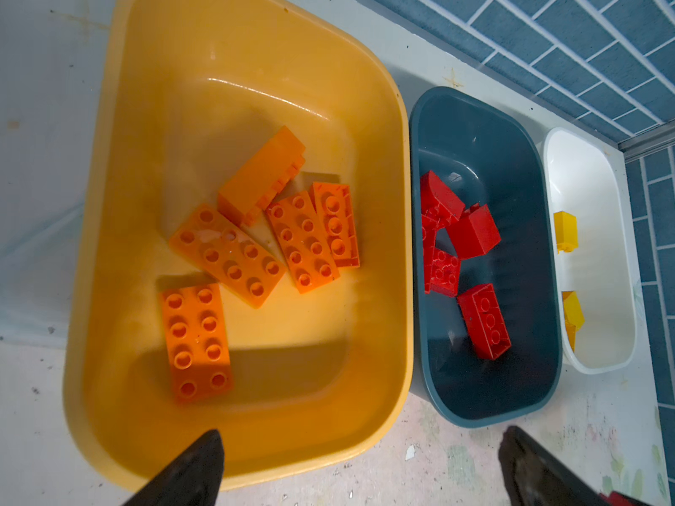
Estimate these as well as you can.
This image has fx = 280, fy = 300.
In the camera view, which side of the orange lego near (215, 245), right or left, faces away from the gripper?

left

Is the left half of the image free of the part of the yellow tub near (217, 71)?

no

